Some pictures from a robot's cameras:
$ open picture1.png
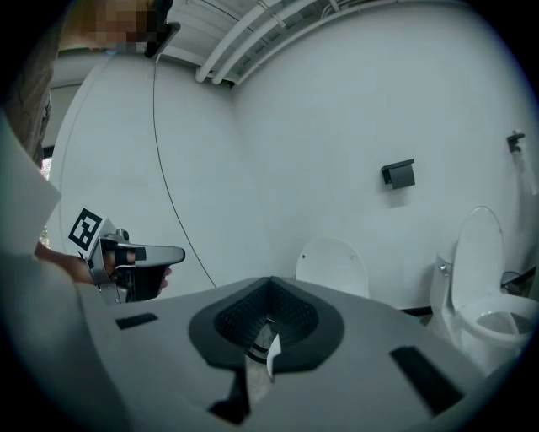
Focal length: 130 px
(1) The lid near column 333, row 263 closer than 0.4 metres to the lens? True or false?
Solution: false
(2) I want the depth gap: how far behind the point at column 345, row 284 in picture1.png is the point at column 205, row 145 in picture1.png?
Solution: The point at column 205, row 145 in picture1.png sits deeper in the scene than the point at column 345, row 284 in picture1.png, by 0.419 metres.
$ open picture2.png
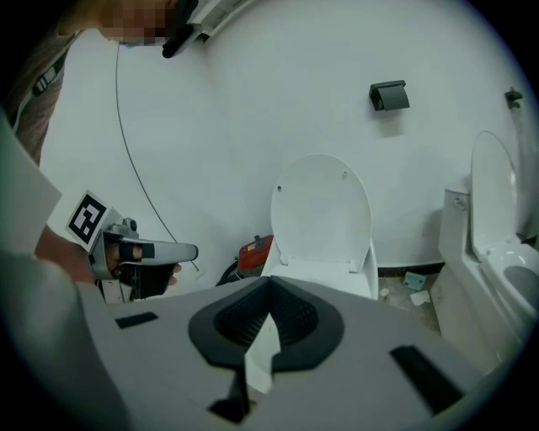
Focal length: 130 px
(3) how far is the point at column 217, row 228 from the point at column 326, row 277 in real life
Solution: The real-world distance between the point at column 326, row 277 and the point at column 217, row 228 is approximately 0.740 metres.
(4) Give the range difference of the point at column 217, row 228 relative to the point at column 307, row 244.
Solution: The front-to-back separation from the point at column 307, row 244 back to the point at column 217, row 228 is 0.387 metres.
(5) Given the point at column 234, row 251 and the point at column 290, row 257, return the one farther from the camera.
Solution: Ranking the point at column 234, row 251 and the point at column 290, row 257 by depth, the farther comes out as the point at column 234, row 251.
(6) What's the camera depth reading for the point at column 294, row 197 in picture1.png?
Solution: The scene depth at the point at column 294, row 197 in picture1.png is 0.981 metres.
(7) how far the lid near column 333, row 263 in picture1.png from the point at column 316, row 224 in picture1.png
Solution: As the crow flies, the lid near column 333, row 263 in picture1.png to the point at column 316, row 224 in picture1.png is 0.394 metres.
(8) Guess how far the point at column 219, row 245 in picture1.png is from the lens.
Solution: In camera coordinates, the point at column 219, row 245 in picture1.png has a depth of 0.876 metres.
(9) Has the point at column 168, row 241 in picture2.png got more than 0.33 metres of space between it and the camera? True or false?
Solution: true
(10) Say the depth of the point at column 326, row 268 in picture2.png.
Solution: The photo places the point at column 326, row 268 in picture2.png at a depth of 0.396 metres.
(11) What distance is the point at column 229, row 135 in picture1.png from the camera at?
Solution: The depth of the point at column 229, row 135 in picture1.png is 1.120 metres.
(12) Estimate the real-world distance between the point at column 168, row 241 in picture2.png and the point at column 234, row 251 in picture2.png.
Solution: The distance from the point at column 168, row 241 in picture2.png to the point at column 234, row 251 in picture2.png is 0.496 metres.
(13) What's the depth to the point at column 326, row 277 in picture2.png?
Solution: Seen from the camera, the point at column 326, row 277 in picture2.png lies at a depth of 0.364 metres.
